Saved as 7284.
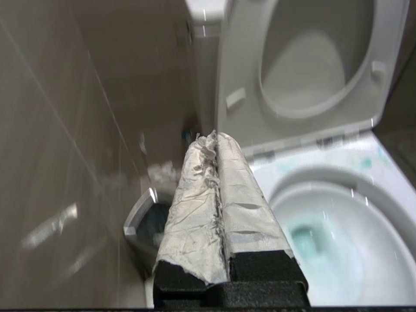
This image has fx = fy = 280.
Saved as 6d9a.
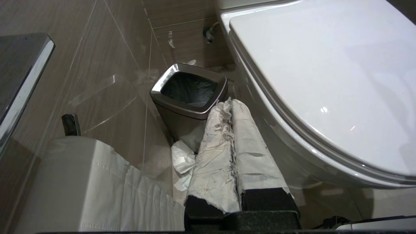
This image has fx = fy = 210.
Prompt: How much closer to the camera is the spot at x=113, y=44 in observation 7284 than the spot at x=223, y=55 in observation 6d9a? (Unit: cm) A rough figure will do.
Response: 32cm

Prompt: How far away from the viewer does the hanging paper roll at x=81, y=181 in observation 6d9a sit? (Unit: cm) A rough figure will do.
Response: roughly 19cm

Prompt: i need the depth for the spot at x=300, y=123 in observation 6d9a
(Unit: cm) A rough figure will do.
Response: roughly 39cm

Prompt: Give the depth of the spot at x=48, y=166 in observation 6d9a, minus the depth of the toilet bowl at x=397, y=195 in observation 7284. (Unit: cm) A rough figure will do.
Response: -44cm

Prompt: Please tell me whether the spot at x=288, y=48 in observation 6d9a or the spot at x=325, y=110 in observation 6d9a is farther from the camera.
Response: the spot at x=288, y=48 in observation 6d9a

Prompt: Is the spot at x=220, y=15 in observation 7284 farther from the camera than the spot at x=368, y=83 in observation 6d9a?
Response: yes

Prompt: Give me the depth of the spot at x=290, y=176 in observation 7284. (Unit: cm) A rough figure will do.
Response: roughly 68cm

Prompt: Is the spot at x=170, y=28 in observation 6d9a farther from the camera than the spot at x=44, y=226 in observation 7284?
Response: yes

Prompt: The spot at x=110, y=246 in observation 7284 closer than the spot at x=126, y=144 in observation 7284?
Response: yes

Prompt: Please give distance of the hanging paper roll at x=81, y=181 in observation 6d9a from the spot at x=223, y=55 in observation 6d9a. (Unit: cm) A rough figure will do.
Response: roughly 110cm

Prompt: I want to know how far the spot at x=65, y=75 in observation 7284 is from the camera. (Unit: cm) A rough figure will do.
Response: roughly 63cm

